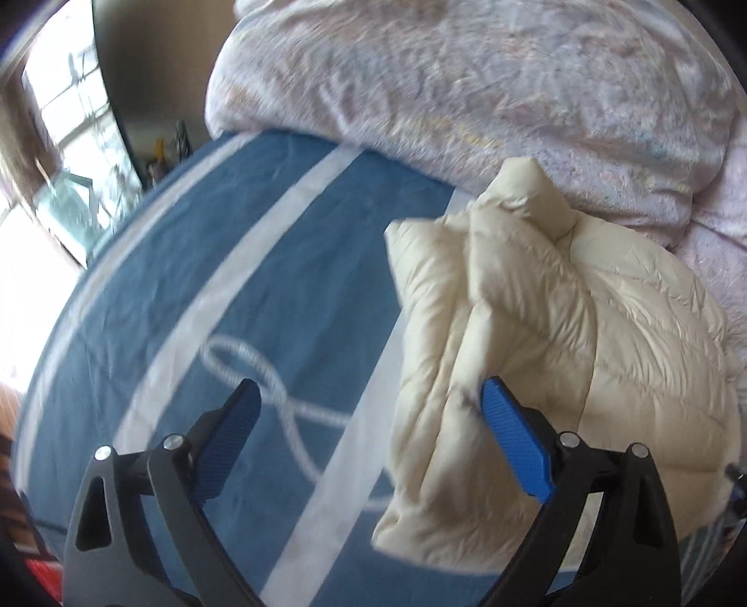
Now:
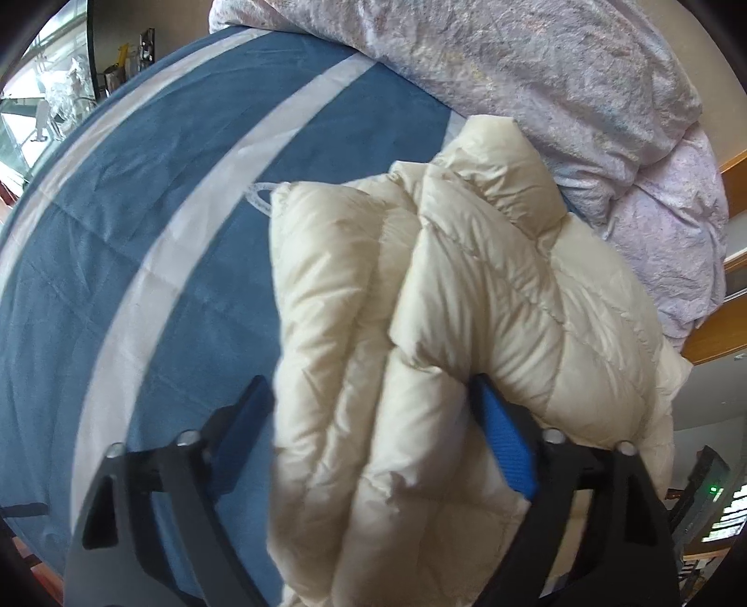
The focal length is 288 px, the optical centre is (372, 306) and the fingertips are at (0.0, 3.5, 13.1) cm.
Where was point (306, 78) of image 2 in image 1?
[277, 194]
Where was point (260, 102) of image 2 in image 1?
[224, 238]
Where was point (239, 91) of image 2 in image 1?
[208, 226]
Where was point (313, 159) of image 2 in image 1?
[265, 308]
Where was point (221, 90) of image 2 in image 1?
[195, 226]
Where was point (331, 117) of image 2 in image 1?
[291, 245]
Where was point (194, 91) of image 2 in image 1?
[174, 228]
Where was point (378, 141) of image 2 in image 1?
[339, 267]
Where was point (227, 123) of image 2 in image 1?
[195, 268]
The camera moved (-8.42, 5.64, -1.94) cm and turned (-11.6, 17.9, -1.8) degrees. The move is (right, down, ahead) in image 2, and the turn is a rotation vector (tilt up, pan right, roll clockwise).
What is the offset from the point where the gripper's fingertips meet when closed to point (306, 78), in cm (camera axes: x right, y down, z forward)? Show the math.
In image 1: (277, 194)
Lens distortion: large, but it has little effect on this depth
Corrected for the turn = (277, 194) rotated by (11.6, -17.9, 1.8) degrees = (146, 83)
Parallax in x = 146 − 306 = -160 px
Pixels from centre = 146 − 372 = -226 px
Depth = (focal length × move right − pixels from centre × move ahead) / parallax = (288 × (-8.42) − (-226) × (-1.94)) / (-160) = (-2424.96 − 438.44) / (-160) = -2863.4 / (-160) = 17.9 cm
Right of the camera ≈ -5.5 cm
Down from the camera ≈ -18.9 cm
Offset = (right, down, depth) − fingertips = (-5.5, -18.9, 17.9) − (0.0, 3.5, 13.1) = (-5.5, -22.4, 4.8) cm
Between the fingers? no
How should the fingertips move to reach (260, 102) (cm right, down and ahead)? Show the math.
In image 1: (224, 238)
Lens distortion: large, but it has little effect on this depth
Corrected for the turn = (224, 238) rotated by (11.6, -17.9, 1.8) degrees = (65, 134)
Parallax in x = 65 − 260 = -195 px
Pixels from centre = 65 − 372 = -307 px
Depth = (focal length × move right − pixels from centre × move ahead) / parallax = (288 × (-8.42) − (-307) × (-1.94)) / (-195) = (-2424.96 − 595.58) / (-195) = -3020.54 / (-195) = 15.5 cm
Right of the camera ≈ -7.9 cm
Down from the camera ≈ -14.4 cm
Offset = (right, down, depth) − fingertips = (-7.9, -14.4, 15.5) − (0.0, 3.5, 13.1) = (-7.9, -17.9, 2.4) cm
Between the fingers? no
